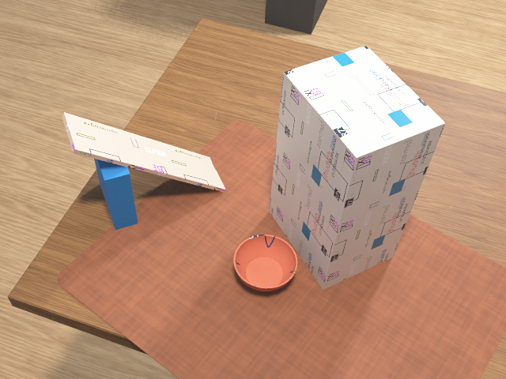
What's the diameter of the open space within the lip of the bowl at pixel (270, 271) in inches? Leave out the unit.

3.1

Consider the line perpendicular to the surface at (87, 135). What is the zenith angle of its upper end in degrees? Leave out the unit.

39

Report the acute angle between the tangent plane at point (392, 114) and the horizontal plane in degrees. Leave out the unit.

0

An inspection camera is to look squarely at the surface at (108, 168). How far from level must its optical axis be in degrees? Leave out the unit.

90

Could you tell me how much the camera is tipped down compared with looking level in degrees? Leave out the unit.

50

